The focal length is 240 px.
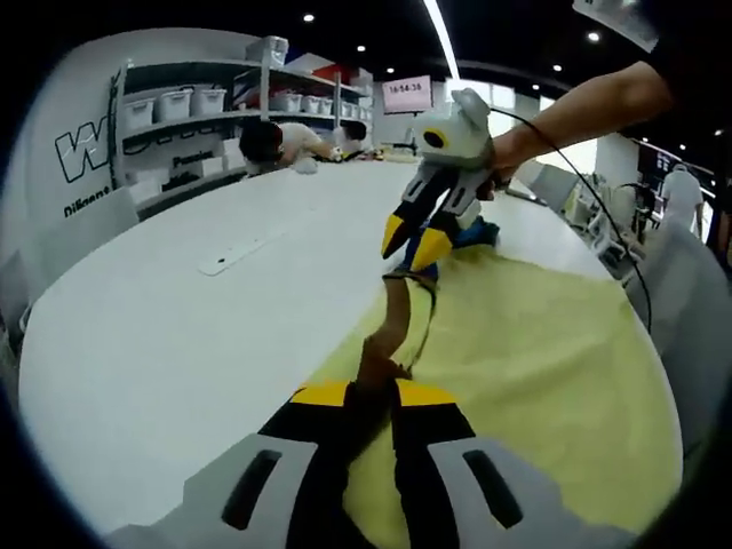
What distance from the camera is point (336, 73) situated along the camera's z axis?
279.6 cm

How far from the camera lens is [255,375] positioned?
144mm

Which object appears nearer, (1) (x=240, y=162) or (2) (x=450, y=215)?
(2) (x=450, y=215)

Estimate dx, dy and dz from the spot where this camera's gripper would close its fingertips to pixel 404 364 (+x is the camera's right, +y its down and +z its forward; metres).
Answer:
(0.024, 0.009, 0.027)

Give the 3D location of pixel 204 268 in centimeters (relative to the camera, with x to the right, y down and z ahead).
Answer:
(-21.8, -0.7, 26.2)

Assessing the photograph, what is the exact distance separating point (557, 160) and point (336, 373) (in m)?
5.309

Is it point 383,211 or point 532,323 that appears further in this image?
point 383,211

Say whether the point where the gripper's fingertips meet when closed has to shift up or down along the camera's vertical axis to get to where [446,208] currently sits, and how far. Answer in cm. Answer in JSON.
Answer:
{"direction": "up", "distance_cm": 11.5}

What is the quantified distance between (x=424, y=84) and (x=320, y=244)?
2039mm

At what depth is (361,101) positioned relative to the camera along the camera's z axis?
3995 millimetres

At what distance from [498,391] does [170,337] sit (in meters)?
0.268

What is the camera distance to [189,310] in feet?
0.633

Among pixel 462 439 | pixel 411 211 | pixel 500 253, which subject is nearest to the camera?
pixel 462 439

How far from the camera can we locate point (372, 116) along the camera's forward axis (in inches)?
165.92

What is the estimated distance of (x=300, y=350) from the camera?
16.7cm

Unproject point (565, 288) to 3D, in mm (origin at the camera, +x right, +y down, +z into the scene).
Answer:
(242, 19, 231)

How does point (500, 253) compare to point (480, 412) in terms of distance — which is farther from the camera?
point (500, 253)

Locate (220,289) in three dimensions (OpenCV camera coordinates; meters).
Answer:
(-0.163, 0.017, 0.225)

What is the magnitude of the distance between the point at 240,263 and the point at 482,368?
0.926ft

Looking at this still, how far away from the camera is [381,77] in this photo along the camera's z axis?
14.482ft

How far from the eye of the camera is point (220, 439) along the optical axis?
98 mm

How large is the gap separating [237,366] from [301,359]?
0.163 feet

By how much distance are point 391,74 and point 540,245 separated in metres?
6.143

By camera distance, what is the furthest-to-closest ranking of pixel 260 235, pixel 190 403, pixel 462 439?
pixel 260 235
pixel 190 403
pixel 462 439

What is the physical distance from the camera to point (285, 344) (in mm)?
170

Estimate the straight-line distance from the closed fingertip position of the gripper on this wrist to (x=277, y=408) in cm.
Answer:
6.4

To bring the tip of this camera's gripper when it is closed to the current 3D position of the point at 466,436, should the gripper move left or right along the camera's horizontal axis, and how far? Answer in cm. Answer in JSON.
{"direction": "right", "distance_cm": 3.3}
